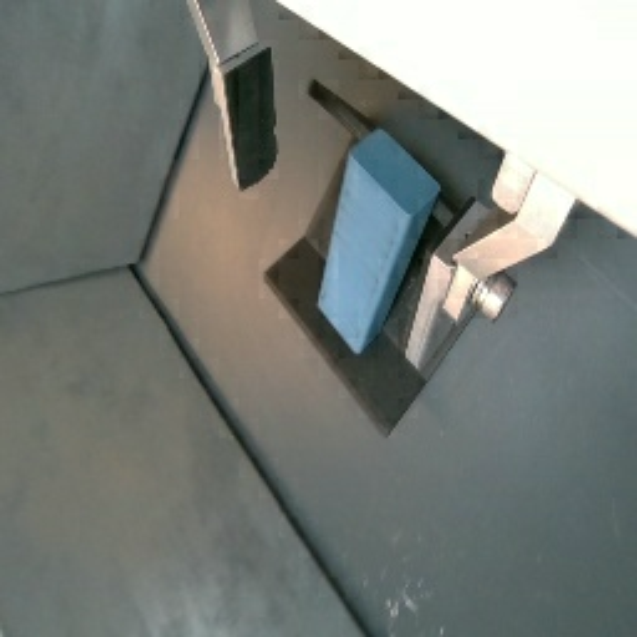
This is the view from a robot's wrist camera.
* **measured depth of the point at column 389, row 391:** 0.25 metres
* **depth of the point at column 304, row 590:** 0.31 metres
* **depth to the point at column 272, row 381:** 0.33 metres
* **closest to lens, the point at column 349, row 585 or the point at column 441, row 409:** the point at column 441, row 409
* **range to the point at column 165, row 197:** 0.38 metres
